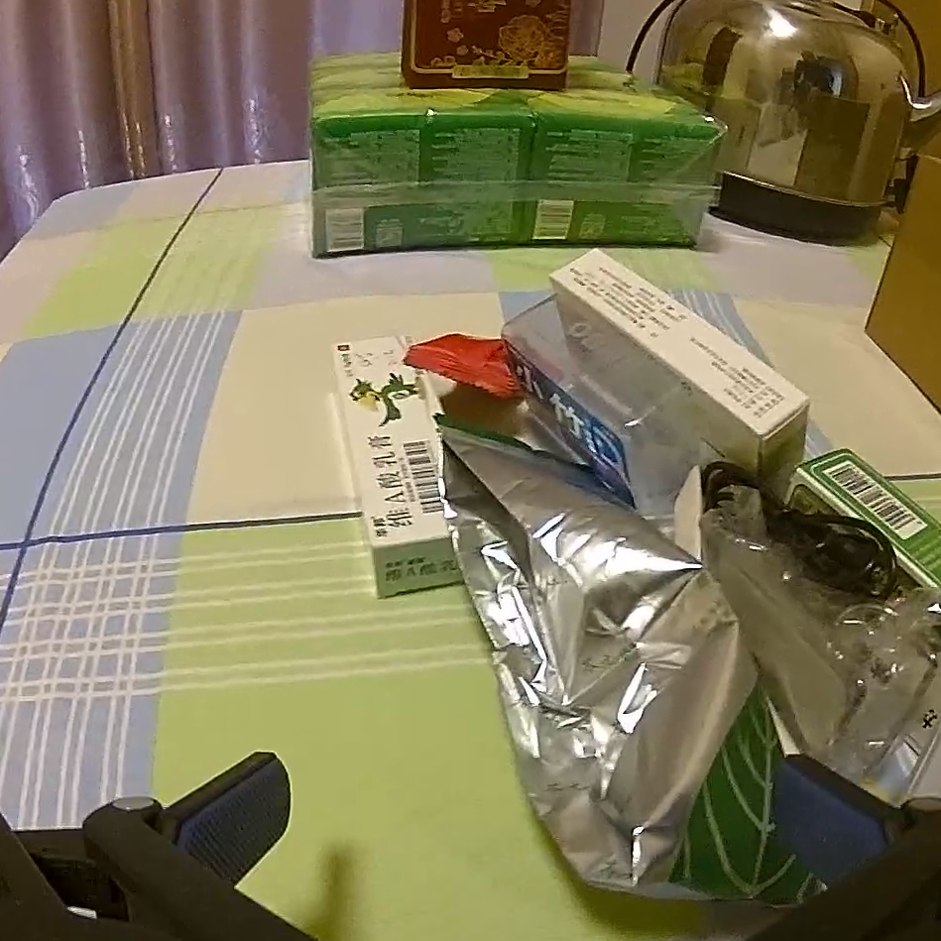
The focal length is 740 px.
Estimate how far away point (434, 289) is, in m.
0.39
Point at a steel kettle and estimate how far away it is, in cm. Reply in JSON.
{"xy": [824, 112], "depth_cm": 45.3}
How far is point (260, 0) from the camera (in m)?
0.89
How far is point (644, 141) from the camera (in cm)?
39.3
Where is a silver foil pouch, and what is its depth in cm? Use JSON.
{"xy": [647, 753], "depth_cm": 16.5}
